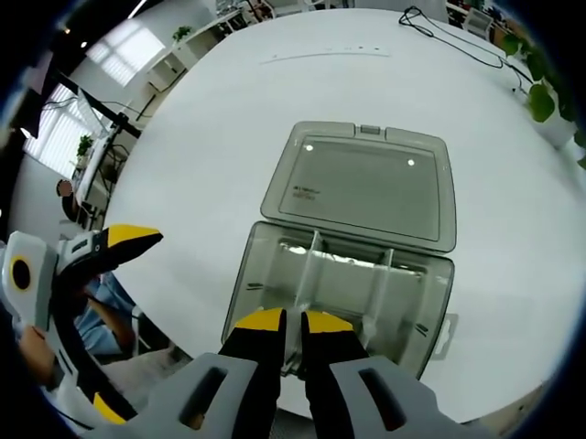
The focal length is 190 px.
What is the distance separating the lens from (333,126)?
0.582ft

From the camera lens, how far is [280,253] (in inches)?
7.34

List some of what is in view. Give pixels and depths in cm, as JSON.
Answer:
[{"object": "box", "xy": [265, 246], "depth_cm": 16.6}]

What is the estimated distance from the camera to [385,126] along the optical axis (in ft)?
0.63

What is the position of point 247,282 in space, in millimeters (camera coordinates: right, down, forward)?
(-38, 48, 153)

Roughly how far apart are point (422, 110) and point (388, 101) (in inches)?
1.93

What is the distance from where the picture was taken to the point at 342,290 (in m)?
0.16

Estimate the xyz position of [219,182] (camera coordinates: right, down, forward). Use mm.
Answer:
(-100, -57, 245)

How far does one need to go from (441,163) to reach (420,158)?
0.072 feet

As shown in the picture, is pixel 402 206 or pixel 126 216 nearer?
pixel 402 206

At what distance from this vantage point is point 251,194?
0.727 feet

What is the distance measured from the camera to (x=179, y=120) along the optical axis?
362mm

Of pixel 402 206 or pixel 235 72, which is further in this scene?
pixel 235 72

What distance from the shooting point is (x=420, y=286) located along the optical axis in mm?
136

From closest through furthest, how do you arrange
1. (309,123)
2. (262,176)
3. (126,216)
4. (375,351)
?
(375,351) → (309,123) → (262,176) → (126,216)

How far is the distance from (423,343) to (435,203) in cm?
11.2

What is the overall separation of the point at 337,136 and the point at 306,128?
1.36 inches

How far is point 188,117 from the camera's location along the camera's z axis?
349mm
